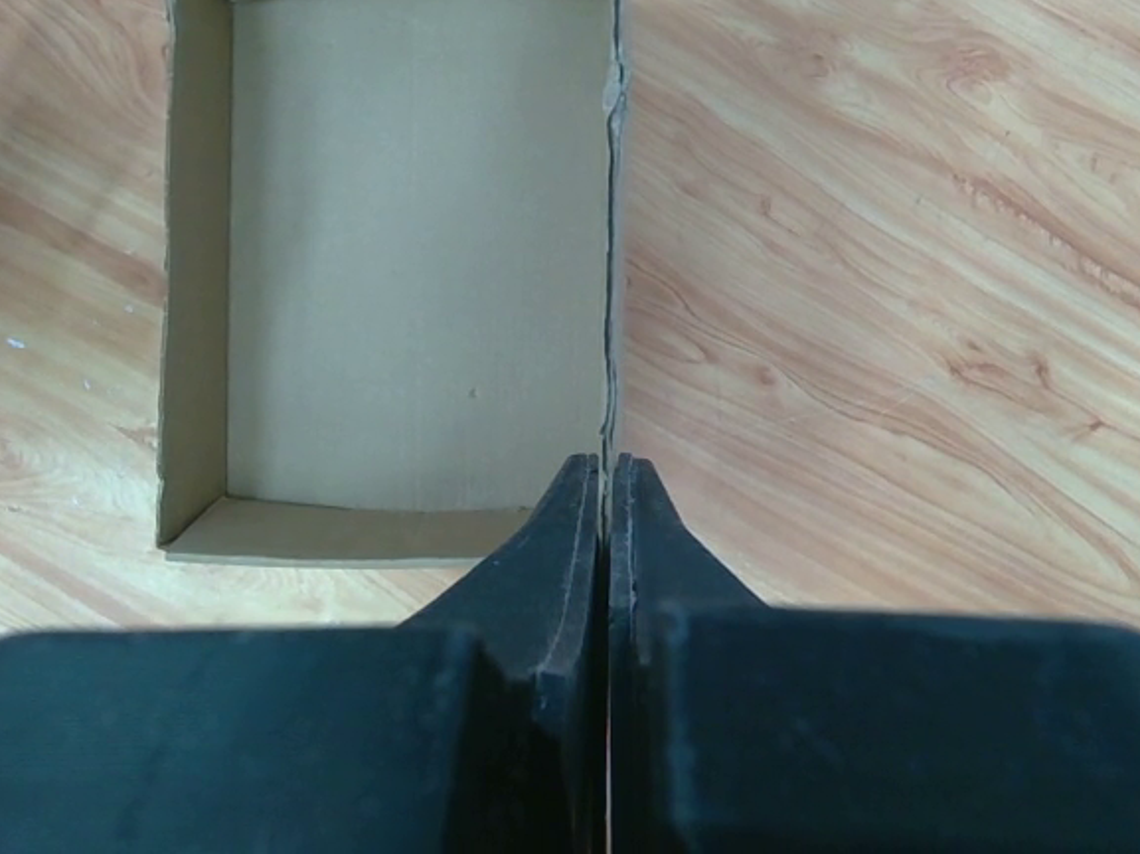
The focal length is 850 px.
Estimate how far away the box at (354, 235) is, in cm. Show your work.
True size: about 19.7 cm
Endpoints: (166, 234), (615, 237)
Size in pixels = sqrt((615 - 166)^2 + (237 - 234)^2) = 449 px
Depth = focal length * true size / size in pixels = 850 * 19.7 / 449 = 37.3 cm
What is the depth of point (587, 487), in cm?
12.4
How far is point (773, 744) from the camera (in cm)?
3.1
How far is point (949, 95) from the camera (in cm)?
42.6
